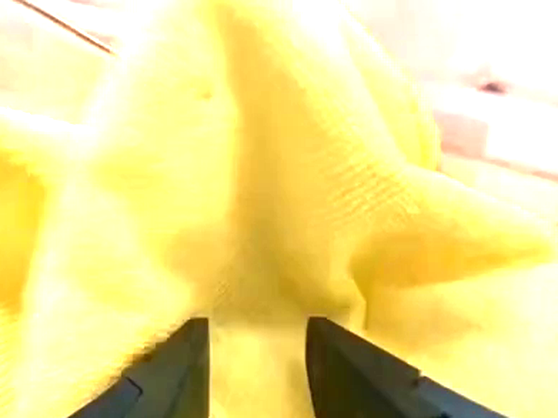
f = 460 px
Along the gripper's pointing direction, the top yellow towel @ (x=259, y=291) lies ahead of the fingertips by 0.4 inches.
